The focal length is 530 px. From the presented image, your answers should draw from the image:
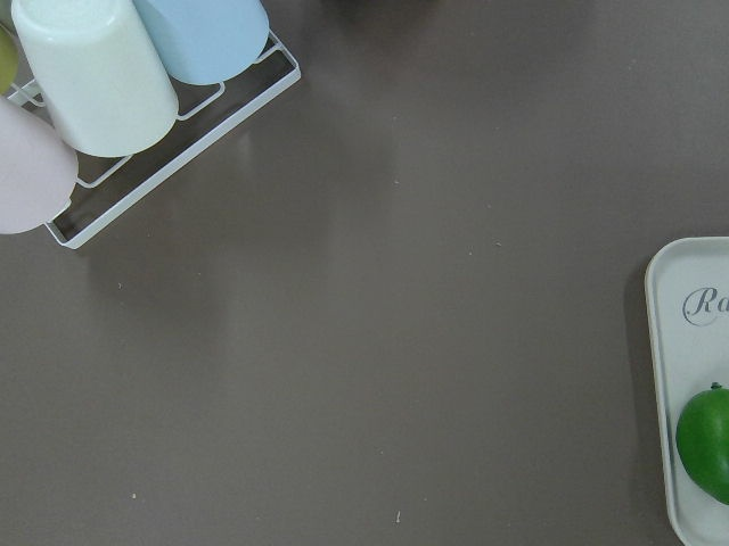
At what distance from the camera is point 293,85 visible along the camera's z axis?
1.385ft

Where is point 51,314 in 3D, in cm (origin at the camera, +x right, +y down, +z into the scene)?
(-23.6, 2.9, 39.8)

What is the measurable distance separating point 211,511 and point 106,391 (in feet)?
0.379

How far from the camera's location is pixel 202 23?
301 mm

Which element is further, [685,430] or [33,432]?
[33,432]

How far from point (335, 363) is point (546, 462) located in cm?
16.3

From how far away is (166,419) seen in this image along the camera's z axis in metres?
0.383

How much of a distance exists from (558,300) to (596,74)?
0.601ft

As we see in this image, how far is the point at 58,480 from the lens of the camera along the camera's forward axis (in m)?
0.378

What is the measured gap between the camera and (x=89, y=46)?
0.268 metres

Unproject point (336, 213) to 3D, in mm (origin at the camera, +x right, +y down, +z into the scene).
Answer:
(-22, -48, 404)

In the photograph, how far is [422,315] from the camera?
0.390 metres

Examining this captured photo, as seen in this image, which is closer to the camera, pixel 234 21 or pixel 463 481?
pixel 234 21

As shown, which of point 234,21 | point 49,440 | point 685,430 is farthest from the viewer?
point 49,440

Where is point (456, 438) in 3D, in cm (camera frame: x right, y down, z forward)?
(6.4, 11.5, 37.5)

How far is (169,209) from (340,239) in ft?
0.441

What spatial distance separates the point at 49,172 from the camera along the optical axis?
1.027 ft

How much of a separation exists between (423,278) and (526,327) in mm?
83

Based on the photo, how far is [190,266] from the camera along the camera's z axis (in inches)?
15.79

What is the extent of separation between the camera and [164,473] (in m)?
0.377

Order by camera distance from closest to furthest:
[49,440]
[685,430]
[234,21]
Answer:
[234,21], [685,430], [49,440]

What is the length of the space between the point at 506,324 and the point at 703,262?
153 millimetres

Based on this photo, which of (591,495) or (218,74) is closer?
(218,74)
